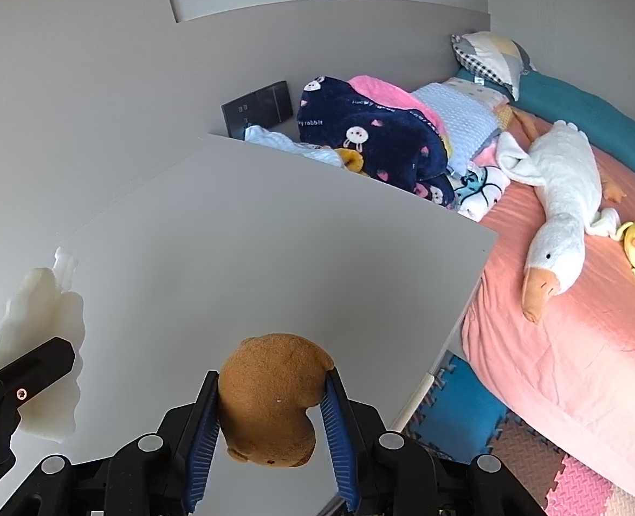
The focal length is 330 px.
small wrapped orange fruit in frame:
false
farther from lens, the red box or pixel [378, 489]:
red box not visible
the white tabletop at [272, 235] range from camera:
33.0 cm
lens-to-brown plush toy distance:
9.1 cm
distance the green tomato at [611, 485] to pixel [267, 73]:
not in the image
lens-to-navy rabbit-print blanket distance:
54.4 cm
